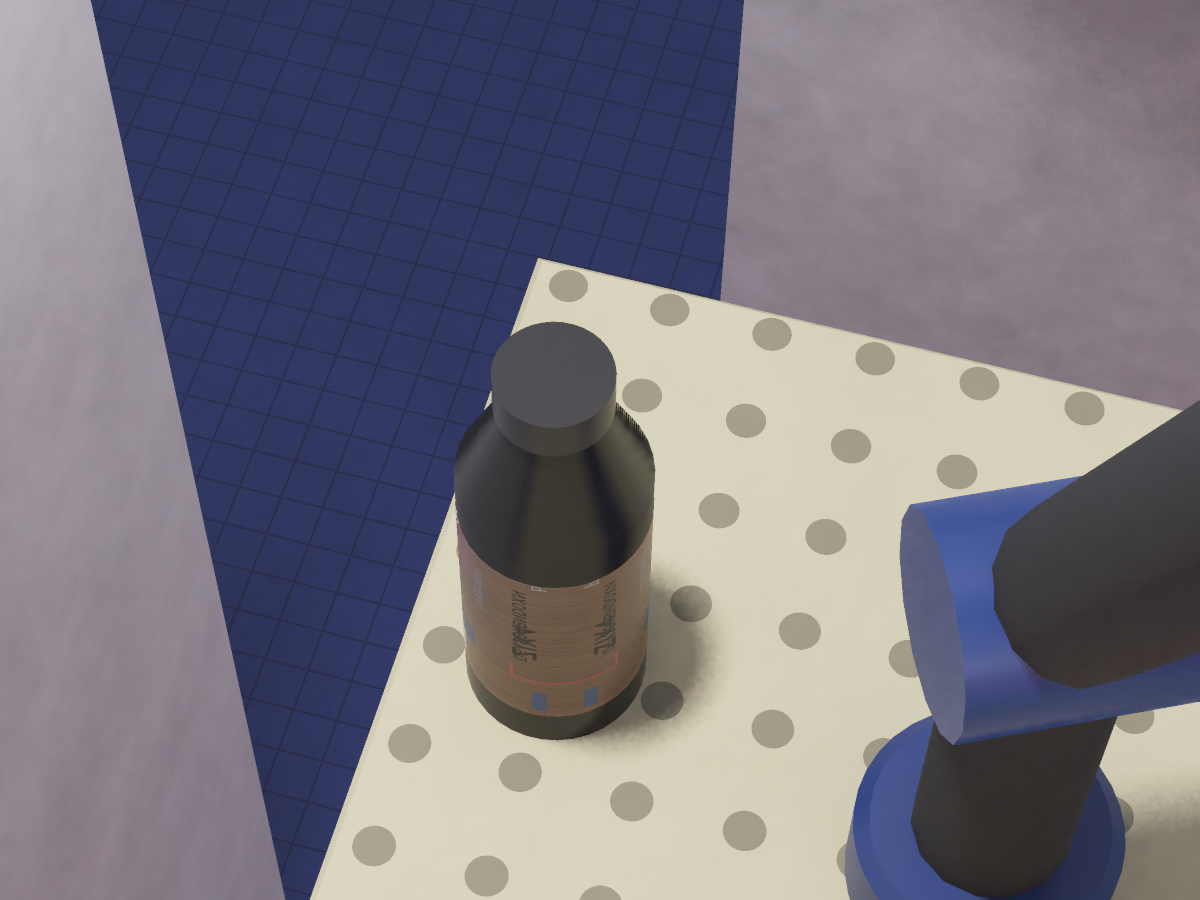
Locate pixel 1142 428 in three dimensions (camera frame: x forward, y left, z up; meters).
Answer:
(0.860, -0.160, 0.006)

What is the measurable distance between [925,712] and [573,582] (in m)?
0.13

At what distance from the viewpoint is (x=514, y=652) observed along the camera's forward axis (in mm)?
765

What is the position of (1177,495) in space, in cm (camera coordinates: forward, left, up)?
(48.4, -9.6, -0.8)

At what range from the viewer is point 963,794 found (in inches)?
27.72

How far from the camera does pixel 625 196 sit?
2031mm

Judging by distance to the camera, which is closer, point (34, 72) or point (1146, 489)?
point (1146, 489)

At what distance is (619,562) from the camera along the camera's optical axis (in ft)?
2.40

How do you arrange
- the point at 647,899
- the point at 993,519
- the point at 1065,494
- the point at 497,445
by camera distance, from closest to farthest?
the point at 1065,494 → the point at 993,519 → the point at 497,445 → the point at 647,899

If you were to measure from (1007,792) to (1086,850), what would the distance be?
0.07m

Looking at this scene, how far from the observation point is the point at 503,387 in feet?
2.26

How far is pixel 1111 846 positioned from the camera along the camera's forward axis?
0.75m

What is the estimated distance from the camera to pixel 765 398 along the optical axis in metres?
0.86

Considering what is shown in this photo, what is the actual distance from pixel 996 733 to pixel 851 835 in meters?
0.13

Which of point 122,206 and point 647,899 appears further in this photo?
point 122,206

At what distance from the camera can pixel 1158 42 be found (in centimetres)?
127.0

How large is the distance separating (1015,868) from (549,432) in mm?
165
